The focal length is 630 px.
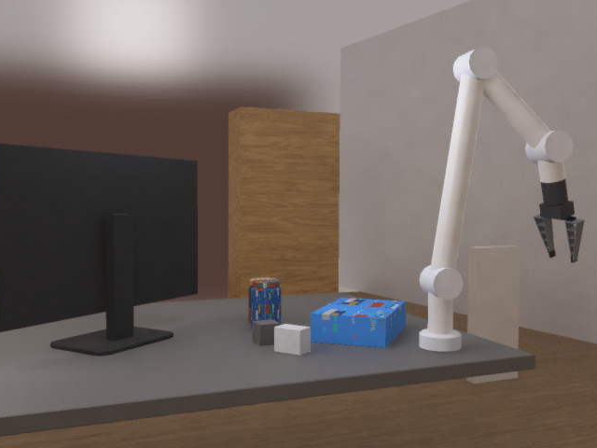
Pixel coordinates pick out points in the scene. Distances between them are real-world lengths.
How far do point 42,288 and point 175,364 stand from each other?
0.30 metres

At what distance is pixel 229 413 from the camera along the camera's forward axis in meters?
2.73

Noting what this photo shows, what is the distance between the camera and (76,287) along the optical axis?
4.287ft

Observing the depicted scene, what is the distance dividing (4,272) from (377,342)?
0.74 metres

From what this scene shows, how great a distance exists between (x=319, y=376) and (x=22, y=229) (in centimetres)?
61.4

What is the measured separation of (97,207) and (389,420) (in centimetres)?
172.6

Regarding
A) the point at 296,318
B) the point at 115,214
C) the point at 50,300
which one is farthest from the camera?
the point at 296,318

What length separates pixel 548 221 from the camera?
1.39m

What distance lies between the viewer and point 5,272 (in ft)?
3.83

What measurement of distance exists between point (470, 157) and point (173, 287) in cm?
76.7

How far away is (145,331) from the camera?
4.779 ft

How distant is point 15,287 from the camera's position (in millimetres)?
1187

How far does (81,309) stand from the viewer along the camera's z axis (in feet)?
4.32

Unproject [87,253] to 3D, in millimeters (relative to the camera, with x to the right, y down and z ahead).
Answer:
(-437, 61, 1327)

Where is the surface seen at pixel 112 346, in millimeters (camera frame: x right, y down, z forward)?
(-381, 251, 1310)

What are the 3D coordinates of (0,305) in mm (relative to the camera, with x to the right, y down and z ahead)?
(-537, 147, 1163)

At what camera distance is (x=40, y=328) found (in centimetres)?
155.1

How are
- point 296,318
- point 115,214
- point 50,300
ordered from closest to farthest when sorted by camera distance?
1. point 50,300
2. point 115,214
3. point 296,318

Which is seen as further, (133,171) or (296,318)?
(296,318)

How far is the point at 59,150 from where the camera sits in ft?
4.14

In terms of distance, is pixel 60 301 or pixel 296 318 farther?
pixel 296 318

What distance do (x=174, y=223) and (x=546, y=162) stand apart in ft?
2.84

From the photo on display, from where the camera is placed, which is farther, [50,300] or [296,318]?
[296,318]
